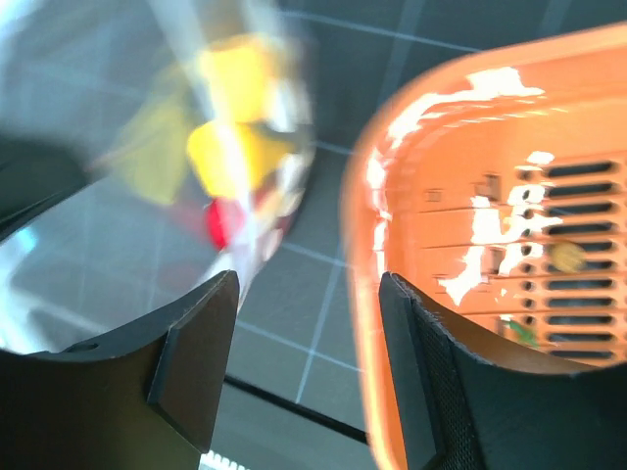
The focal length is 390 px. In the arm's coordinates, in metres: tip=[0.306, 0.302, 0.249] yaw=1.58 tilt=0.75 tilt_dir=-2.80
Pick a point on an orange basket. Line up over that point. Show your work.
Orange basket: at (486, 180)
Where the gripper would land: (382, 213)
Gap right in the picture ≈ 0.087 m
Gap up in the picture ≈ 0.034 m
Picture right, in the arm's axes = (cos(yaw), sin(yaw)) = (cos(1.58), sin(1.58)) = (-0.009, 1.000)
Picture up, in the arm's axes = (-sin(yaw), cos(yaw)) = (-1.000, -0.009)
Move = gap right × picture right + gap up × picture up = 0.087 × (-0.009, 1.000) + 0.034 × (-1.000, -0.009) = (-0.035, 0.087) m
Target = tip + move = (0.306, 0.302) + (-0.035, 0.087) = (0.271, 0.389) m
Distance to move = √((-0.035)² + 0.087²) = 0.094 m
Already lined up (within 0.02 m)? 0.094 ≥ 0.02, so no
